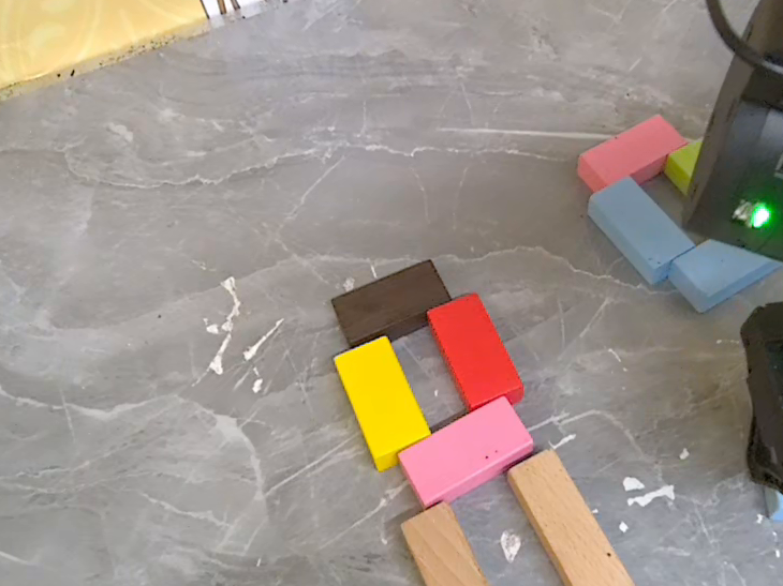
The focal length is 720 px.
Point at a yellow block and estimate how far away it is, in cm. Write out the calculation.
Location: (383, 403)
Edges: (359, 346), (403, 449)
Size in pixels = sqrt((403 - 359)^2 + (449 - 346)^2) = 112 px
Actual size: about 5.8 cm
Depth = focal length * actual size / size in pixels = 720 * 5.8 / 112 = 37.3 cm
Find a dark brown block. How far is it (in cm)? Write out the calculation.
Location: (388, 301)
Edges: (339, 327), (445, 285)
Size in pixels = sqrt((445 - 339)^2 + (327 - 285)^2) = 114 px
Actual size: about 6.0 cm
Depth = focal length * actual size / size in pixels = 720 * 6.0 / 114 = 37.9 cm
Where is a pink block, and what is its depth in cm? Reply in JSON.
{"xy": [463, 451], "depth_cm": 34.2}
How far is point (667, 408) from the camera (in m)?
0.364
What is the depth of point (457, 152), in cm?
45.4
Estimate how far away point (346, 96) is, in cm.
48.2
